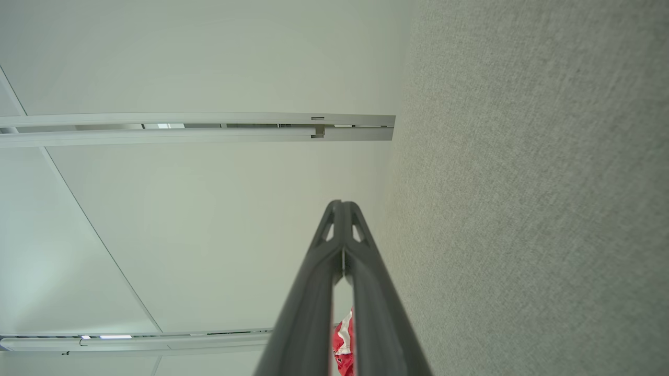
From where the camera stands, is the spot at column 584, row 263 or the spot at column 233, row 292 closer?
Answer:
spot at column 584, row 263
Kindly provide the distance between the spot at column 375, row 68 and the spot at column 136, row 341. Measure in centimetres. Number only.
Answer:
139.4
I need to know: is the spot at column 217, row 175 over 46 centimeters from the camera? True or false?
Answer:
true
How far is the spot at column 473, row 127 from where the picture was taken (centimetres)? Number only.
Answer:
19.7
